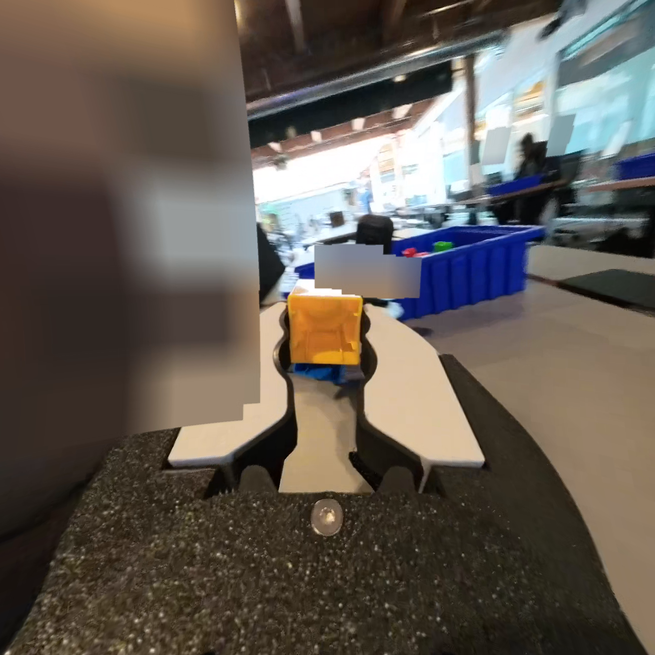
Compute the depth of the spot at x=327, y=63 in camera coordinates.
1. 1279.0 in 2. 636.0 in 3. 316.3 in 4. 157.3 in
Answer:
4. 157.3 in
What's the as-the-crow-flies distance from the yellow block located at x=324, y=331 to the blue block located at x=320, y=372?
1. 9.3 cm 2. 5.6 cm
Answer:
2. 5.6 cm
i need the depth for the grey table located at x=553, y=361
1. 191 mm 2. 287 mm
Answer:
2. 287 mm
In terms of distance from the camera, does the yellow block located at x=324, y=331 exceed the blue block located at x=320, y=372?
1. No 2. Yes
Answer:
1. No
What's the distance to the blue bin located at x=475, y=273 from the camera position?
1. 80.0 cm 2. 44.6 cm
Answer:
2. 44.6 cm
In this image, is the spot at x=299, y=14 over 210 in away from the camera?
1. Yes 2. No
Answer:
2. No
